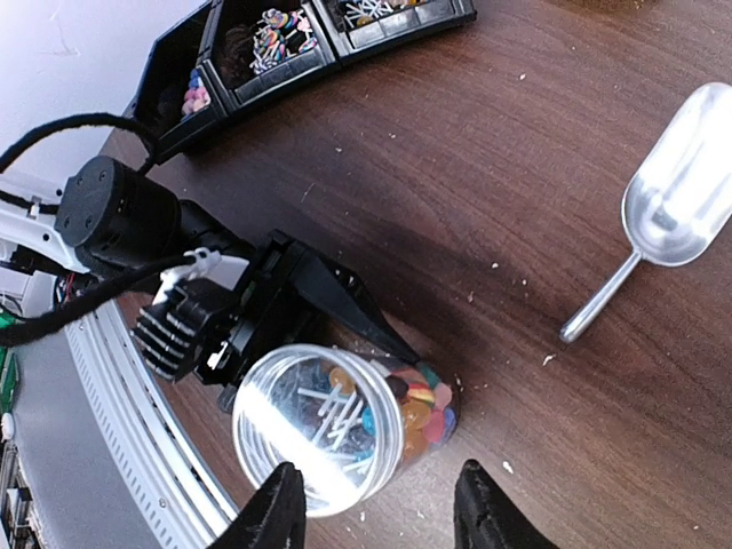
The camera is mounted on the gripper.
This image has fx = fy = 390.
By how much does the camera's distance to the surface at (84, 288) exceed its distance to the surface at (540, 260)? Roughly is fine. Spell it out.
twenty-one centimetres

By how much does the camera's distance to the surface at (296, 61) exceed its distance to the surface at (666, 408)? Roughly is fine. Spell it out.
thirteen centimetres

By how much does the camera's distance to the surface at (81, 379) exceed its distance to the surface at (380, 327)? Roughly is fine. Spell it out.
twenty-one centimetres

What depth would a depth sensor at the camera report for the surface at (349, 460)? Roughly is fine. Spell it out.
thirteen centimetres

